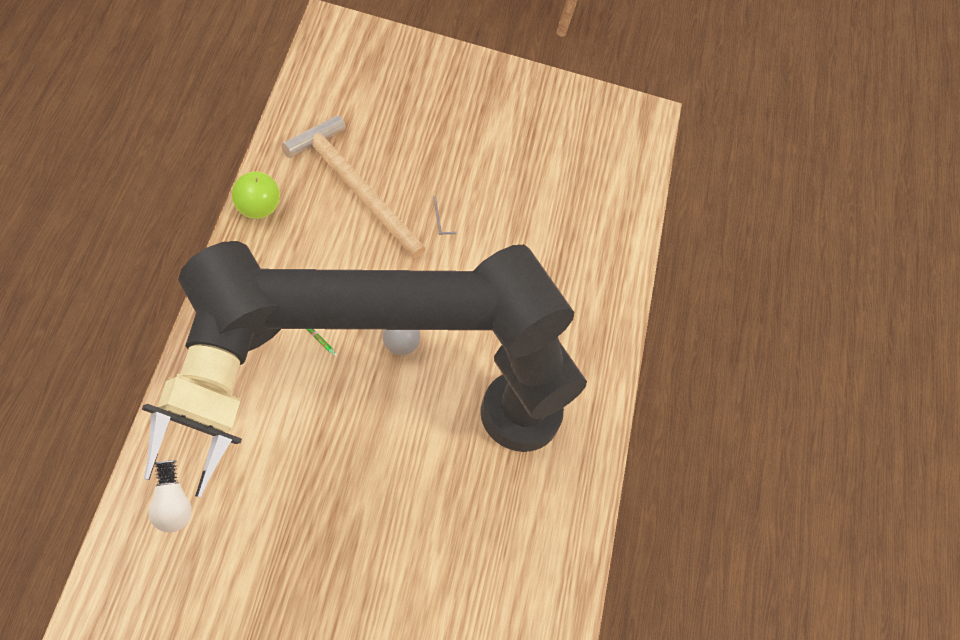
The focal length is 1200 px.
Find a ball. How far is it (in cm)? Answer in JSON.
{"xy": [401, 341], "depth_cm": 175.0}
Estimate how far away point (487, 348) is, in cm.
182.7
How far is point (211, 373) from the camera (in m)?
1.331
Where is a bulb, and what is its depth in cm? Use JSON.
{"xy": [168, 500], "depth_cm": 128.8}
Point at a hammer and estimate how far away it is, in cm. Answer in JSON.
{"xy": [352, 178], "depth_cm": 191.8}
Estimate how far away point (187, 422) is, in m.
1.328
